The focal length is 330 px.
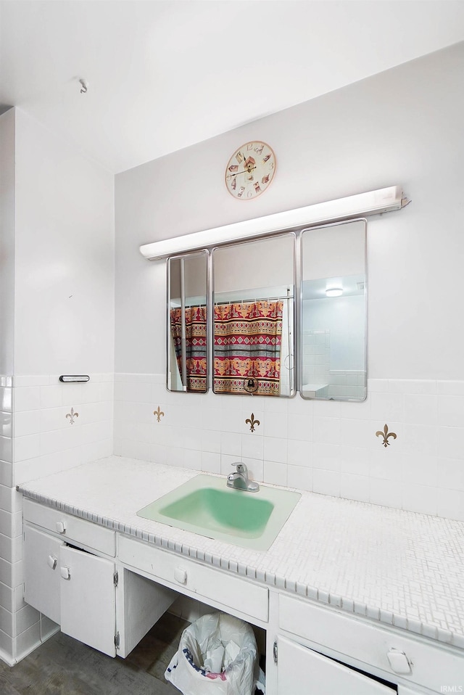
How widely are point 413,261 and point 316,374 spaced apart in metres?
0.59

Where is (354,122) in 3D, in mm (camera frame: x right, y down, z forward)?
(524, -963, 1404)

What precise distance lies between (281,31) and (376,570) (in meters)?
1.80

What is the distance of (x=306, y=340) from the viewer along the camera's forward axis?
1479mm

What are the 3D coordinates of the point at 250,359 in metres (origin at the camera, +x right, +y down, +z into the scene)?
(0.09, 0.06, 1.62)

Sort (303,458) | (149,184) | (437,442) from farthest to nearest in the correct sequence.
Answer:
(149,184) > (303,458) > (437,442)

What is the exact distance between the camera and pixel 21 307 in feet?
5.08

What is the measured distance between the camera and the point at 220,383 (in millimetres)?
1687

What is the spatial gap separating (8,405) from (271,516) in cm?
128

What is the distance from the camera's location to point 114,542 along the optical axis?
124 centimetres

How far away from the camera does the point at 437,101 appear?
1.26m

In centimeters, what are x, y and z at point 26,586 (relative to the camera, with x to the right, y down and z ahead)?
(-94, 109, 150)

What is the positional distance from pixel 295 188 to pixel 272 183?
124 millimetres

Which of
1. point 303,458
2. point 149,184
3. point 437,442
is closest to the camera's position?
point 437,442

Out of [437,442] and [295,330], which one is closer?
[437,442]

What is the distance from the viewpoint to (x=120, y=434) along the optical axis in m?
2.01

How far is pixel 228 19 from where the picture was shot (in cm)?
113

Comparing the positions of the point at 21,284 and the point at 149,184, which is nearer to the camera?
the point at 21,284

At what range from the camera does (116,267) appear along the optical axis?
207 cm

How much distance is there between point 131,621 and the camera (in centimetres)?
125

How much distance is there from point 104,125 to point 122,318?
1.02 meters

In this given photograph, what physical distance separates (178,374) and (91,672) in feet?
4.47

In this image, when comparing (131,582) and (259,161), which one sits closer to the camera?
(131,582)
